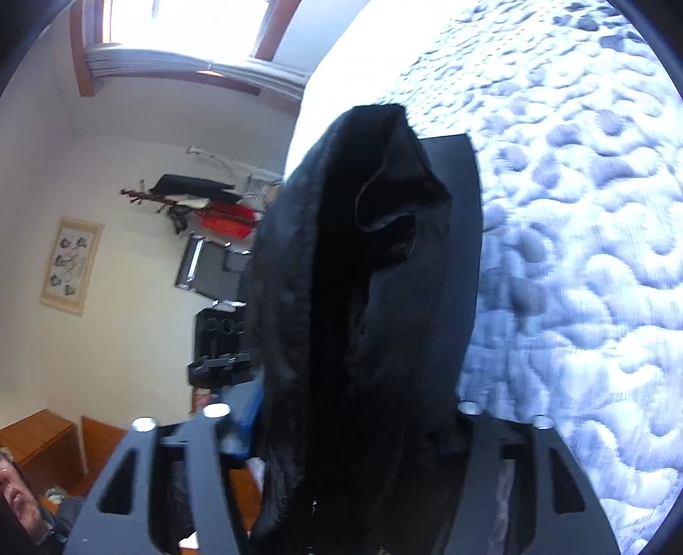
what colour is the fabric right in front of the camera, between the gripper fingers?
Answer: it's black.
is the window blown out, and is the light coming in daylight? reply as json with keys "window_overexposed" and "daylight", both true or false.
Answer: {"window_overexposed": true, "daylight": true}
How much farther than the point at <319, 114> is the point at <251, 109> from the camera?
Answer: Depth difference is 1.14 metres.
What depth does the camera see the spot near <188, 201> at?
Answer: The depth is 1.94 metres.
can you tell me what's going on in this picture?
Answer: a gripper is at a piece of dark cloth over a quilted bed cover, in a room with a bright window and a framed picture on the wall, all seen tilted sideways.
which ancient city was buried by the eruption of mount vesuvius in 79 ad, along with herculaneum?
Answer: pompeii
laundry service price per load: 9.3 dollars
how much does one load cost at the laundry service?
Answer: 9.3 dollars
